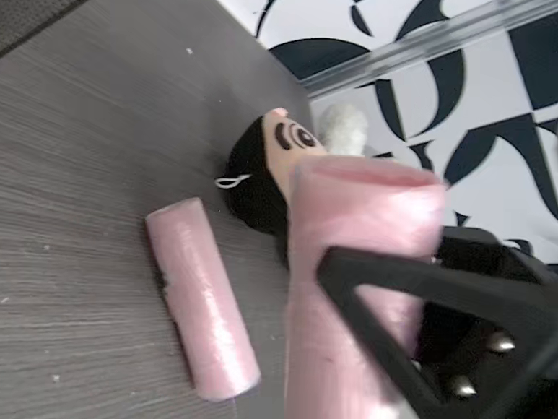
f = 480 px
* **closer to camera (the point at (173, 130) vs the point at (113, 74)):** the point at (113, 74)
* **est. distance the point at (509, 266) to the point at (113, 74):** 28.8 cm
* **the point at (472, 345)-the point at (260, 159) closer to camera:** the point at (472, 345)
